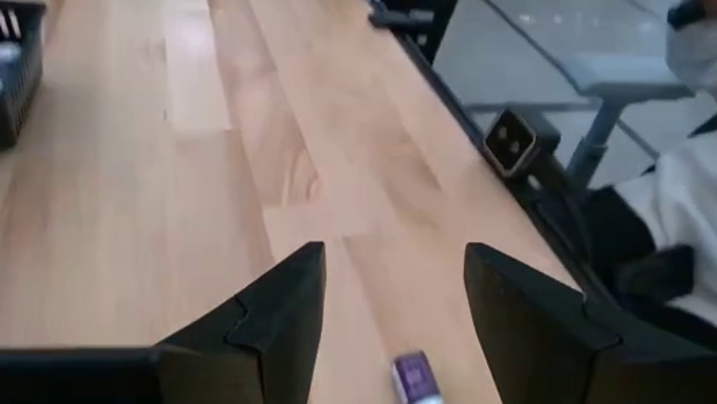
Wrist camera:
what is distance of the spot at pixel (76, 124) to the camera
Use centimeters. It's 30.1 cm away.
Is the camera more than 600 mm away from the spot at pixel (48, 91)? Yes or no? No
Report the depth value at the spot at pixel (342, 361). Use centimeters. Depth: 23.2 cm.
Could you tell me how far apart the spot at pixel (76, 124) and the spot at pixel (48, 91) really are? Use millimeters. Around 44 mm, point to point.
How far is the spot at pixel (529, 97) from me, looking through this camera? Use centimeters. Roughly 215.8 cm.
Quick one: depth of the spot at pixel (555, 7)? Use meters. 3.073 m or so.
